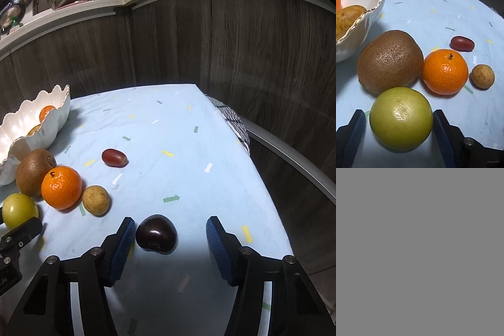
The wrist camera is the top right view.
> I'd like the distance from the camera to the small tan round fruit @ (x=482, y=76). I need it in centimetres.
14.8 cm
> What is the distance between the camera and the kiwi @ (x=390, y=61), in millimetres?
116 mm
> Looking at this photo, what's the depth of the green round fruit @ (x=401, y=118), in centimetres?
9.3 cm
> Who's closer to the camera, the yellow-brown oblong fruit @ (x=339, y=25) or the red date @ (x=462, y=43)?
the yellow-brown oblong fruit
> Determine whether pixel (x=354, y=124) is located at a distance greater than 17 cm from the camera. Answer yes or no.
no
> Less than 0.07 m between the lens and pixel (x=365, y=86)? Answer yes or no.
no
